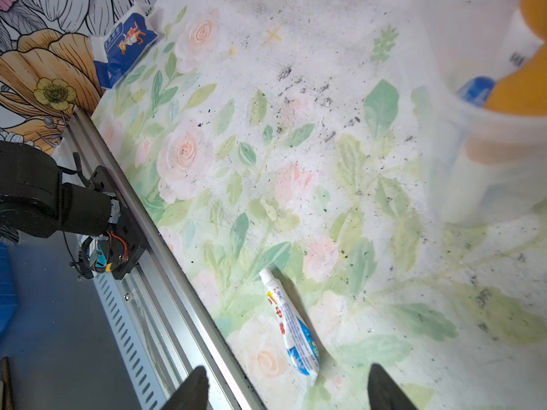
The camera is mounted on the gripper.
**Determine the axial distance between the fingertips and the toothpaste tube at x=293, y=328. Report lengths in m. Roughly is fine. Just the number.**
0.10

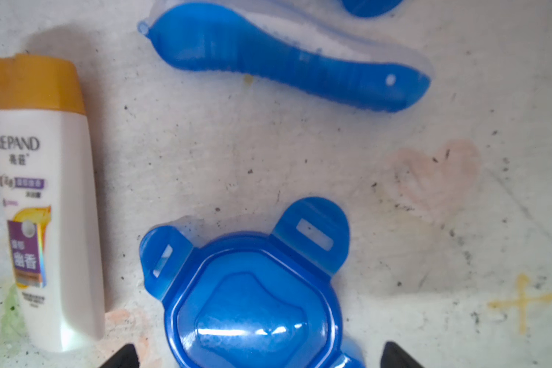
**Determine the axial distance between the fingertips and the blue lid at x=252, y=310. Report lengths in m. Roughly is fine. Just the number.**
0.02

